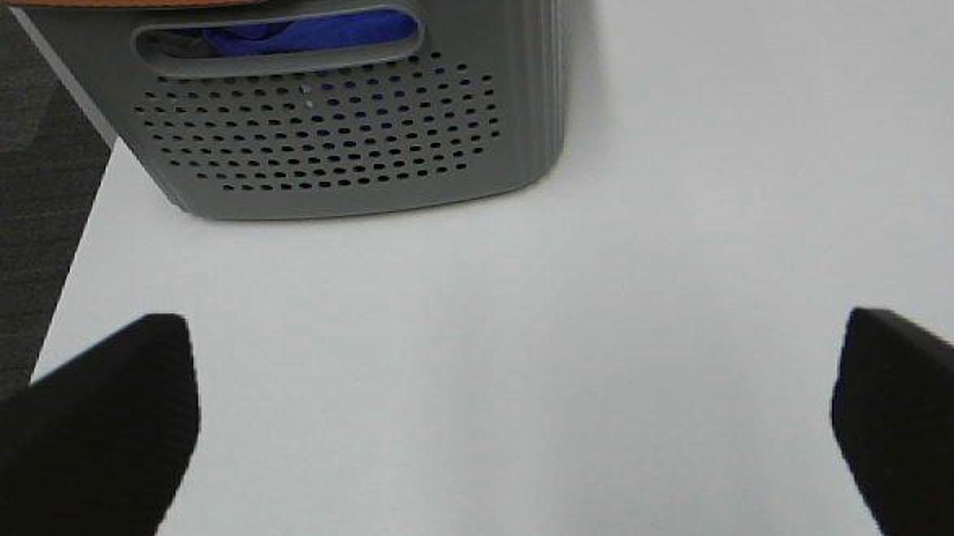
Question: alignment move for the blue cloth at column 377, row 26? A rough figure will do.
Answer: Left: 2 inches, up: 0 inches

Question: How much further along its pointing direction must the tool tip go to reach the level of the blue cloth at column 377, row 26? A rough figure will do.
Answer: 10 inches

Question: I need the distance from the fingertips to the grey perforated basket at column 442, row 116. A rough figure will do.
Answer: 11 inches

